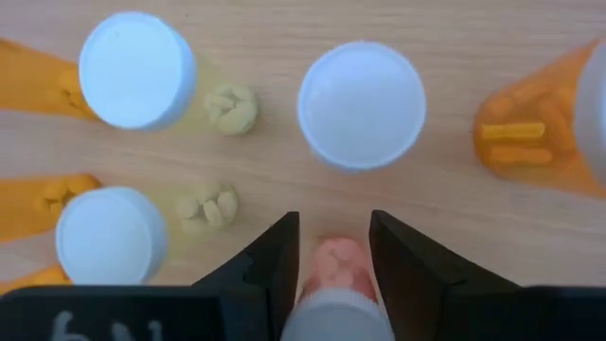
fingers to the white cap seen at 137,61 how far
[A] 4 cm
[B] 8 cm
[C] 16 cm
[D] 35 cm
[B]
